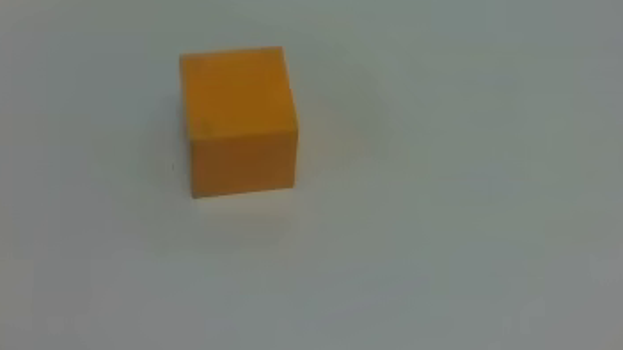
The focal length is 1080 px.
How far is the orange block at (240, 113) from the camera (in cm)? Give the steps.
Actual span ≈ 5.3 cm
Opposite edges: (235, 52), (247, 190)
Span in the image = √((247 - 235)² + (190 - 52)²) = 139 px
Distance from the camera = focal length × actual span / span in the image = 1080 × 5.3 / 139 = 41.2 cm
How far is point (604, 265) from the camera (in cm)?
40.0
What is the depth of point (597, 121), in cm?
44.0
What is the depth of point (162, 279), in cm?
39.2
